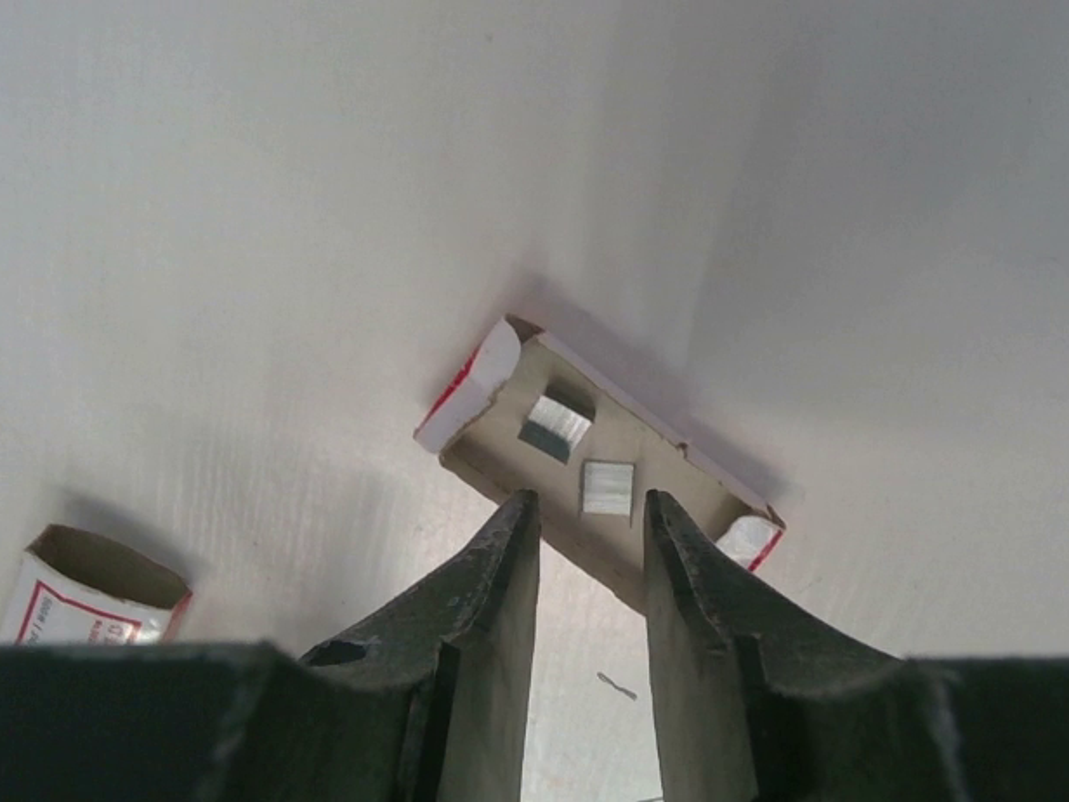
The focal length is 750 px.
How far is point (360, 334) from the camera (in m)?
0.170
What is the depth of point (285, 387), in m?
0.176
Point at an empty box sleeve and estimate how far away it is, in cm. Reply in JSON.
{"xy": [91, 591], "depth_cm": 18.0}
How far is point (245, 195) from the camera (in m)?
0.161
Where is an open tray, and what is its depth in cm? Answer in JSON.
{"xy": [502, 443], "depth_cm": 17.1}
